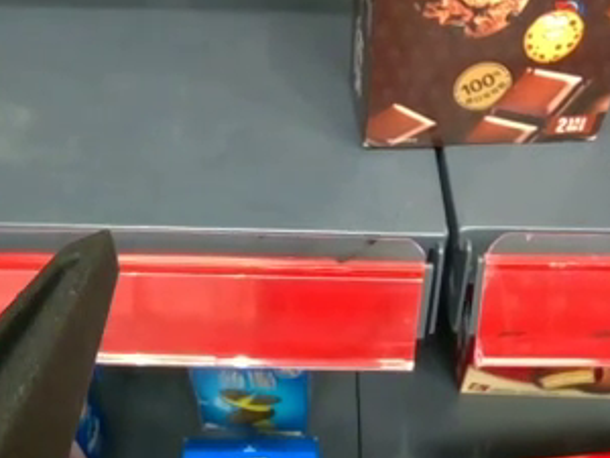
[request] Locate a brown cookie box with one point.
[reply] [505, 23]
